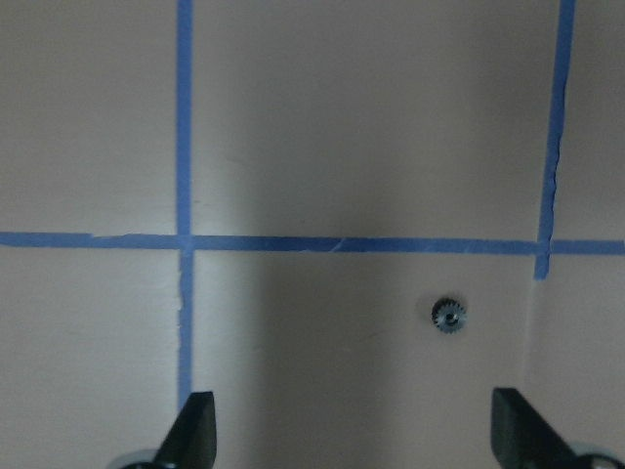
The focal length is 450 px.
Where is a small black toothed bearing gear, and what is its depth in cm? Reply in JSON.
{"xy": [447, 312], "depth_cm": 31.0}
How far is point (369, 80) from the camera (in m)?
0.292
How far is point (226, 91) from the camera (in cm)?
29.3
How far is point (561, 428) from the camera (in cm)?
32.2
